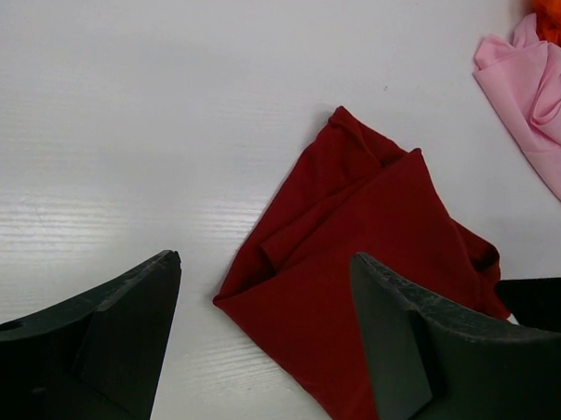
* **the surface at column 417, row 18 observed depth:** 0.40 m
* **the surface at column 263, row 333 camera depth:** 0.28 m
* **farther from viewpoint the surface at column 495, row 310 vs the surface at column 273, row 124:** the surface at column 495, row 310
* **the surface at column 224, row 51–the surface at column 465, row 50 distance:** 0.30 m
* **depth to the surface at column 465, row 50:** 0.43 m
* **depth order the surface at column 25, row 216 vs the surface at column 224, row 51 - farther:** the surface at column 224, row 51
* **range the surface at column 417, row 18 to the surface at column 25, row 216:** 0.42 m
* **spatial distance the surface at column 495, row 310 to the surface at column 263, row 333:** 0.26 m
